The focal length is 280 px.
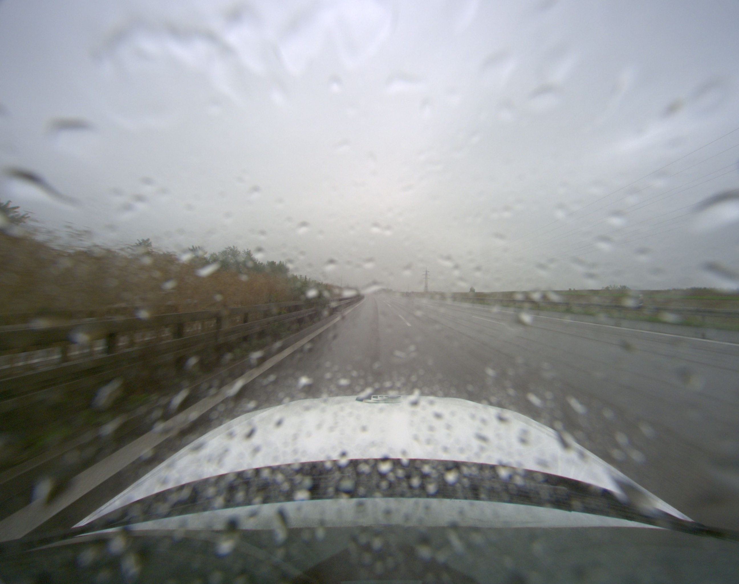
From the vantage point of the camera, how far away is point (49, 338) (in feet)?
9.84

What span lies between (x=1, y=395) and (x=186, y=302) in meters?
3.84

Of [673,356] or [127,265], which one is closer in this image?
[127,265]

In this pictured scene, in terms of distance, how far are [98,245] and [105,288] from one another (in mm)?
1424

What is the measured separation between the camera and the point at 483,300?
120 feet

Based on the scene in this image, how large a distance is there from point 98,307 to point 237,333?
2.44 metres

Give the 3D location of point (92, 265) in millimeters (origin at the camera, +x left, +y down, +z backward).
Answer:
(4299, -378, -4212)

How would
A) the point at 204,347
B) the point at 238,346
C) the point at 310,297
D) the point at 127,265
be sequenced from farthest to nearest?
the point at 310,297
the point at 238,346
the point at 204,347
the point at 127,265

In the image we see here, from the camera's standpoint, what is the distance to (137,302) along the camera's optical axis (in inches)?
179

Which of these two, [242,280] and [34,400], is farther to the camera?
[242,280]

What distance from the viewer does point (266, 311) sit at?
9185 mm

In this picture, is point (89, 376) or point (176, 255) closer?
point (89, 376)

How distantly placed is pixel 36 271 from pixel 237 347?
4002 millimetres

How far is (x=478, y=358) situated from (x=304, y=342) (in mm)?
5180

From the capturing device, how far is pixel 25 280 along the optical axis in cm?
311

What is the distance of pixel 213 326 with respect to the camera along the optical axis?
318 inches

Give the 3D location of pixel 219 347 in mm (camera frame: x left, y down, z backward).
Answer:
(3542, 1293, -6305)

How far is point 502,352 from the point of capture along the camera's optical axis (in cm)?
680

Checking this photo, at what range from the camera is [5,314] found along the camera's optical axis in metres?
2.87

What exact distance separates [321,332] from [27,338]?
27.5 feet

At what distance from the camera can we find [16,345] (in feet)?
8.86

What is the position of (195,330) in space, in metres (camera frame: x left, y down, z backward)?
(4.83, 1.08, -7.45)

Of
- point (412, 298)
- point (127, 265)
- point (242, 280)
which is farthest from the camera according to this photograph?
point (412, 298)
